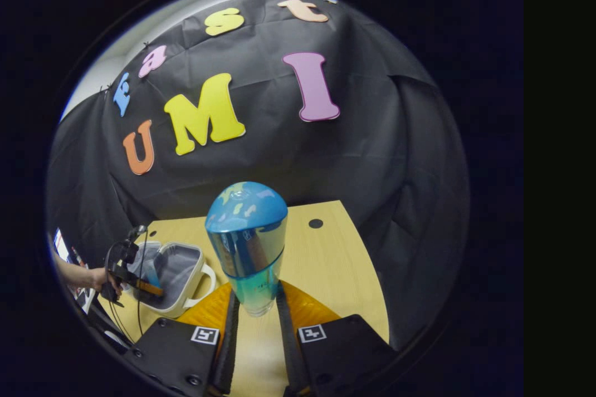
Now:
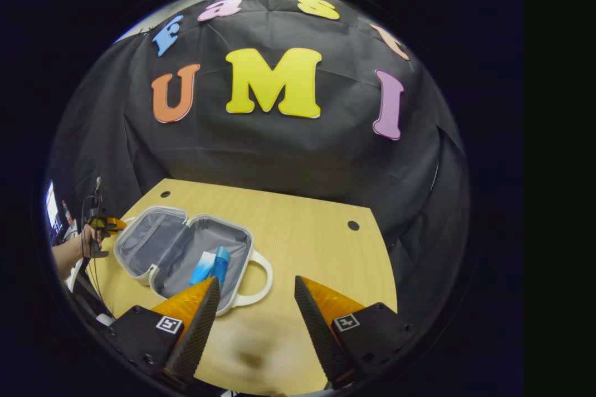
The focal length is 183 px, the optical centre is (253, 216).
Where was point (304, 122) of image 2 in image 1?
[236, 141]
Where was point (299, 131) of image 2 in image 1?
[237, 152]
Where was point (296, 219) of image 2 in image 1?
hidden
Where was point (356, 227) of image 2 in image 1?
[319, 224]
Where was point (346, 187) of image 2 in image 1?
[305, 188]
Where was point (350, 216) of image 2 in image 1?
[312, 214]
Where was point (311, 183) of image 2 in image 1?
hidden
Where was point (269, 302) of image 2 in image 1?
hidden
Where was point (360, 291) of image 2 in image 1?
[324, 290]
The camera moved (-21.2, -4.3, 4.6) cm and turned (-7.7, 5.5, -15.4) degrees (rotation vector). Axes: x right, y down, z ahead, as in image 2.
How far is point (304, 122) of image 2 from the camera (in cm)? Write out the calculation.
In image 1: (236, 141)
Lens distortion: too large to triangulate
Depth by eye ~ 58.3 cm
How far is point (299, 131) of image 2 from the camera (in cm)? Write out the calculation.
In image 1: (237, 152)
Lens distortion: too large to triangulate
Depth by eye ~ 61.3 cm
